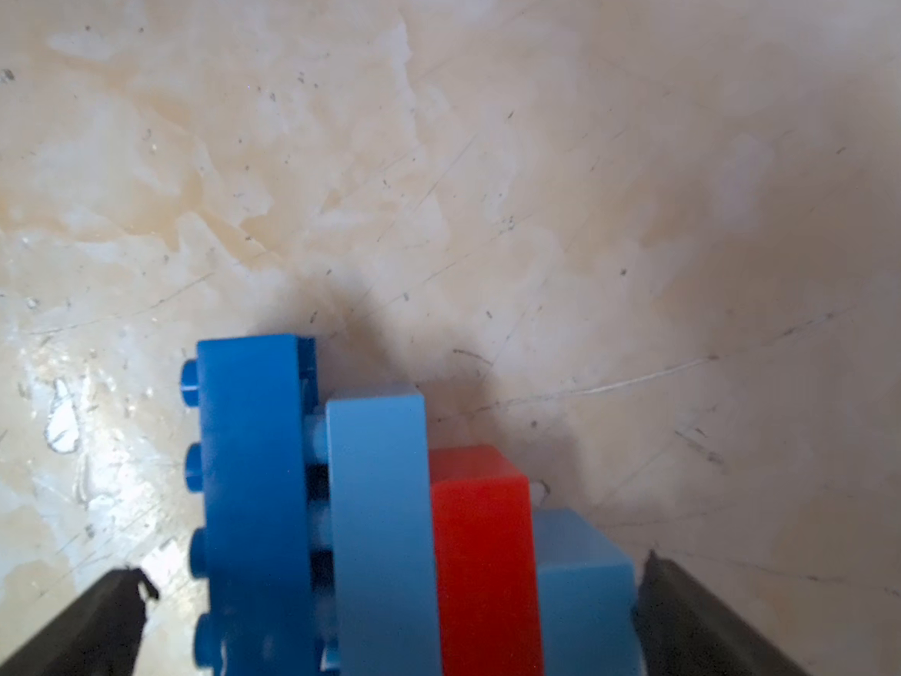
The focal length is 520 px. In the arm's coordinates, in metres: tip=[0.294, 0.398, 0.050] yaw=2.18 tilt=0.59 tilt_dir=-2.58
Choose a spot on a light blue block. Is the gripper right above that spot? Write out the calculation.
Light blue block: pixel (384, 539)
Going straight down, the gripper lands at: (386, 603)
Offset right in the picture ≈ -0.001 m
Offset up in the picture ≈ 0.011 m
Picture right, in the arm's axes = (cos(yaw), sin(yaw)) = (cos(2.18), sin(2.18)) = (-0.572, 0.820)
Picture up, in the arm's axes = (-sin(yaw), cos(yaw)) = (-0.820, -0.572)
Move = offset right * picture right + offset up * picture up = -0.001 * (-0.572, 0.820) + 0.011 * (-0.820, -0.572) = (-0.008, -0.007) m
Goal = tip + move = (0.294, 0.398) + (-0.008, -0.007) = (0.286, 0.391) m
Distance to move = sqrt((-0.008)^2 + (-0.007)^2) = 0.011 m
Lined up (within 0.02 m)? 0.011 < 0.02, so yes
